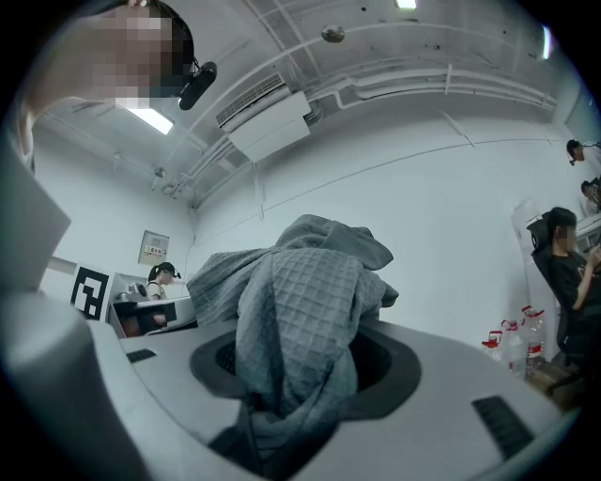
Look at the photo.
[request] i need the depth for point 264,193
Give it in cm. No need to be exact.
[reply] Maybe 188 cm.
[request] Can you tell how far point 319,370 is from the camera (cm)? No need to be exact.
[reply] It's 5 cm away.
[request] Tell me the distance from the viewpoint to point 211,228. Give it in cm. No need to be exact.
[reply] It's 224 cm away.
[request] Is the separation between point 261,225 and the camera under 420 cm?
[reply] Yes.
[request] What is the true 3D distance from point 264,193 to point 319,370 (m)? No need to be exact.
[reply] Close to 2.05 m.
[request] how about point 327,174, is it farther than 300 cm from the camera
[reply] No.
